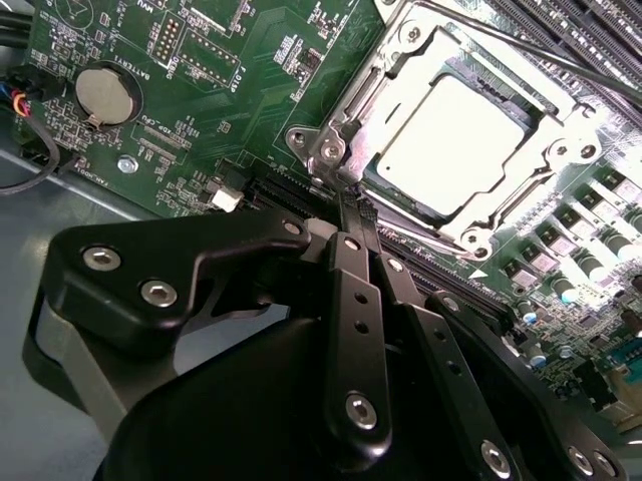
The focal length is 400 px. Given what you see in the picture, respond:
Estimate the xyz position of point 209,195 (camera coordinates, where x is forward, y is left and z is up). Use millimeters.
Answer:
(164, 46, 18)

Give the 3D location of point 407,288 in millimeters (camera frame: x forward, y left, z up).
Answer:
(117, -26, -15)

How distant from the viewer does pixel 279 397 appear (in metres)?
0.069

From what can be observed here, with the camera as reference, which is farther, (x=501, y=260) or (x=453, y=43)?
(x=501, y=260)

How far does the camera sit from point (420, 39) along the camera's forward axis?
0.412 ft

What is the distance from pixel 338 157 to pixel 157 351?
99 millimetres

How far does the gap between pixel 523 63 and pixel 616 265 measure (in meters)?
0.106

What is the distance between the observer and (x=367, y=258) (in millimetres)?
120

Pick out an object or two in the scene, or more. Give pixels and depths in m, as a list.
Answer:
- green motherboard [202, 131]: 0.151 m
- cpu cover [562, 150]: 0.144 m
- thin lever rod [522, 45]: 0.128 m
- round coin battery [103, 95]: 0.139 m

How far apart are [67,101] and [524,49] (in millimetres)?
163

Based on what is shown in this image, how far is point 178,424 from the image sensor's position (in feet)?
0.186

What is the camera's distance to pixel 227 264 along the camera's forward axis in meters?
0.093

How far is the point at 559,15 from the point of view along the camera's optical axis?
0.404 ft

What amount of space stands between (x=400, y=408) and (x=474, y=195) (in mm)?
101

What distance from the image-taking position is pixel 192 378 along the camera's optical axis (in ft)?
0.213

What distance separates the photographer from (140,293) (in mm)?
69

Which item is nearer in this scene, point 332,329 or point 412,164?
point 332,329

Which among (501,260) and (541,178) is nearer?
(541,178)
